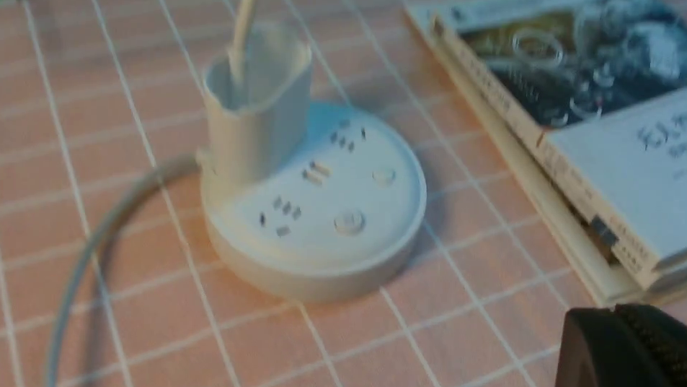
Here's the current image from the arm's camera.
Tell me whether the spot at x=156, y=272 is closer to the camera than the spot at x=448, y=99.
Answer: Yes.
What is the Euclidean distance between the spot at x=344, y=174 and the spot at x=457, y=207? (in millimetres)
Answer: Approx. 83mm.
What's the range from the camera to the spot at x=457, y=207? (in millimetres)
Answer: Approx. 416mm.
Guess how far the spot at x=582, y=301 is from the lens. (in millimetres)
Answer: Approx. 379mm.
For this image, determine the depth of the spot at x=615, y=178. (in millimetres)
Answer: Approx. 378mm.
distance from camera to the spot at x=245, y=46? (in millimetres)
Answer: Approx. 350mm.
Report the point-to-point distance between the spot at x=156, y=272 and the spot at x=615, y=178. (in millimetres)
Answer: Approx. 270mm.
